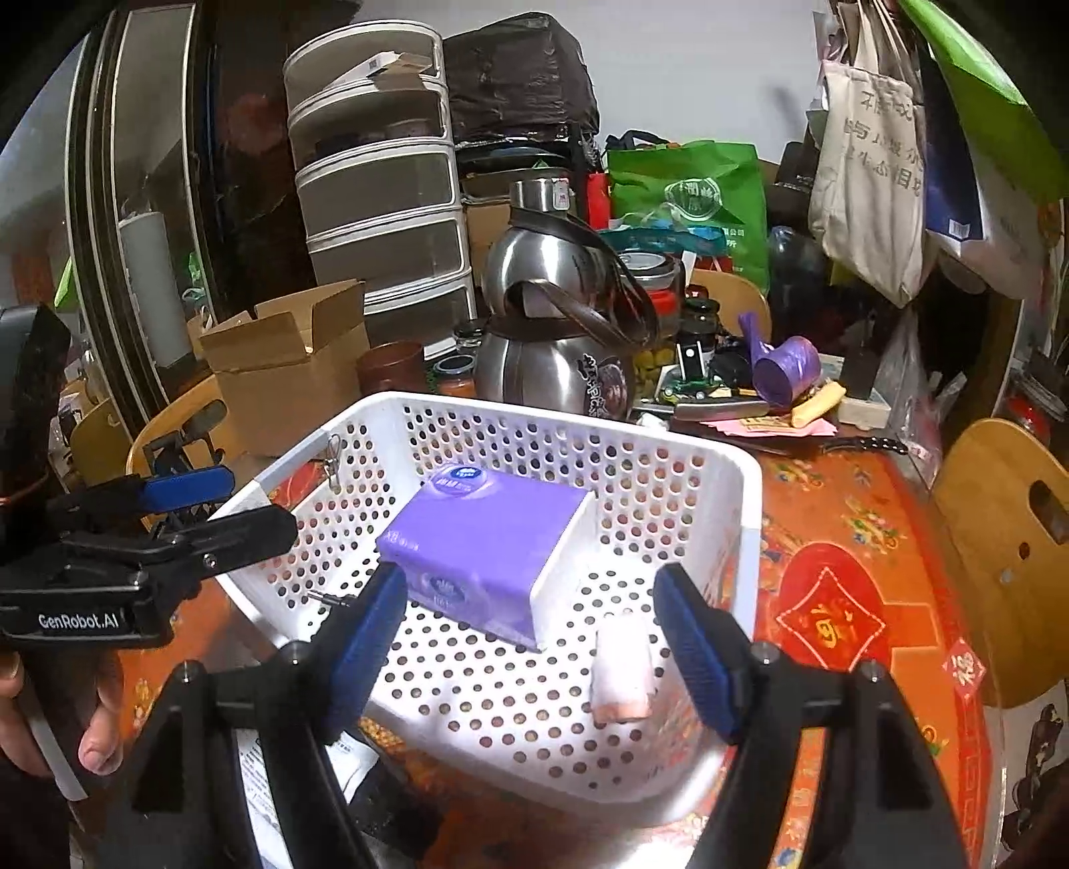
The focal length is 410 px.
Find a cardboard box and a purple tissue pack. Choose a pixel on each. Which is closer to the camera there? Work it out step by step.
Cardboard box: at (284, 366), depth: about 39.8 cm
Purple tissue pack: at (495, 550), depth: about 23.7 cm
Depths: 23.7 < 39.8
Answer: purple tissue pack
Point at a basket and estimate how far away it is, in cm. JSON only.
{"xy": [506, 713], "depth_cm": 21.4}
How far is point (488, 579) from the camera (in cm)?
22.1
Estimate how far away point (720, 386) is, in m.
0.46
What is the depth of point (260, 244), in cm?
83.7
